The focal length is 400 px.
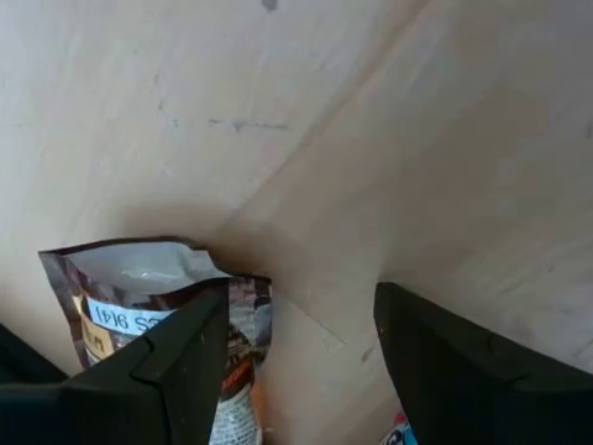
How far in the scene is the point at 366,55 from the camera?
0.274ft

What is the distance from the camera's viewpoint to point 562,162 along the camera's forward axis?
8.3cm

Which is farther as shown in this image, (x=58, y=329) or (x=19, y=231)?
(x=58, y=329)

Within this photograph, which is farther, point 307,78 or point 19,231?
point 19,231

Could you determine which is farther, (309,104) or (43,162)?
(43,162)

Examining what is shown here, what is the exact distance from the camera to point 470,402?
2.66 inches

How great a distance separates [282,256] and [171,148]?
0.043 metres

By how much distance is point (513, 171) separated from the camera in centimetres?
8.7

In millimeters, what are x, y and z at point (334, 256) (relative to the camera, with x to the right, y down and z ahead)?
(10, 9, 110)

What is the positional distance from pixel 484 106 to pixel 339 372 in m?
0.090

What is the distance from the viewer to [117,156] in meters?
0.114

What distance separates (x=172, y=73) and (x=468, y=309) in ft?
0.314

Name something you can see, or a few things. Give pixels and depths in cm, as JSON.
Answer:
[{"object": "wooden bench", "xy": [457, 136], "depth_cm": 8.6}, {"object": "crumpled brown-and-white snack packet", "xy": [155, 303], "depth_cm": 9.7}]

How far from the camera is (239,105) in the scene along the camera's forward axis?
9.6 cm

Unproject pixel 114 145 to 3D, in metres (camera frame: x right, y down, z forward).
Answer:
(-0.053, -0.023, 0.113)

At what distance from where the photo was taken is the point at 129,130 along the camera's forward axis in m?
0.109

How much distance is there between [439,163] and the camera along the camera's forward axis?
0.090 metres

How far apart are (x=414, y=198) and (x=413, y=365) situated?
3.7 centimetres
